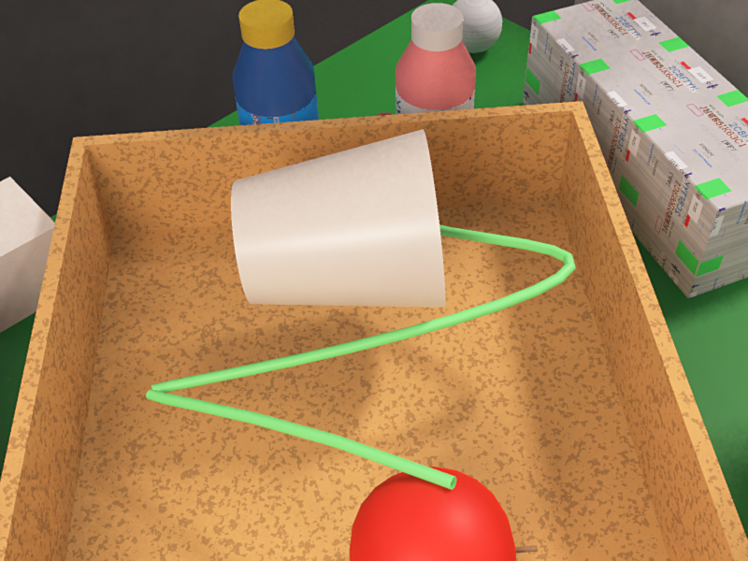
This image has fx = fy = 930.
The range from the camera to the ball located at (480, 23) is 68.2 centimetres.
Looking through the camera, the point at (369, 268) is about 43.0 centimetres away.
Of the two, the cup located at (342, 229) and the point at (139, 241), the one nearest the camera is the cup located at (342, 229).
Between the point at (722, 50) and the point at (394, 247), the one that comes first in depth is the point at (394, 247).
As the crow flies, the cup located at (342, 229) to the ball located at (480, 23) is 31.9 centimetres.
